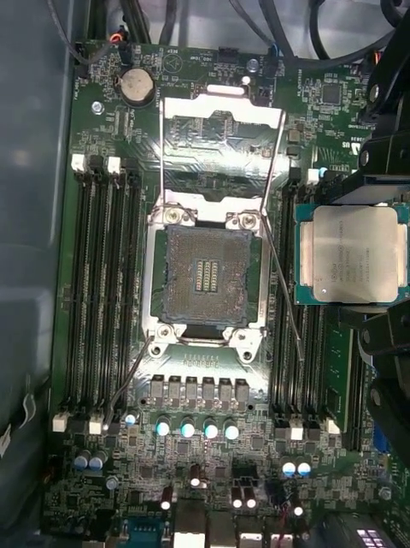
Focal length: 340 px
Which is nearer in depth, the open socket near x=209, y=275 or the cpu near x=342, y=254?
The cpu is closer.
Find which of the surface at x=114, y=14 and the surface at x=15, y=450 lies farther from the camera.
That would be the surface at x=114, y=14.
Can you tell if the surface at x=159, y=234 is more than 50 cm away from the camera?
No
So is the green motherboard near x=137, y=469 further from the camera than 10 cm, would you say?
Yes
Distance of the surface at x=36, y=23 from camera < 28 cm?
Yes
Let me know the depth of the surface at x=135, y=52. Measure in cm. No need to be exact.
21 cm, roughly.
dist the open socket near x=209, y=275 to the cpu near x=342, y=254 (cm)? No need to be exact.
About 9 cm apart.
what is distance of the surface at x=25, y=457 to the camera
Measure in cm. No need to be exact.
The camera is 18 cm from the surface at x=25, y=457.
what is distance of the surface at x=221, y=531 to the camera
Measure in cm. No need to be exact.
The camera is 19 cm from the surface at x=221, y=531.
